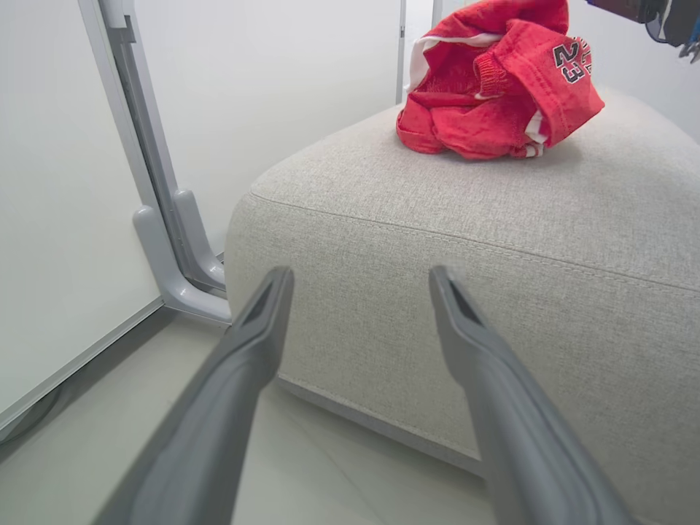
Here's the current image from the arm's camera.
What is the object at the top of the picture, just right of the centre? A crumpled red garment
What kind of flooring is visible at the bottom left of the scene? The floor is smooth and pale grey.
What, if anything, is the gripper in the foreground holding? Nothing; it is open and empty
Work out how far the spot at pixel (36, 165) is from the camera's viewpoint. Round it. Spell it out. forty-four centimetres
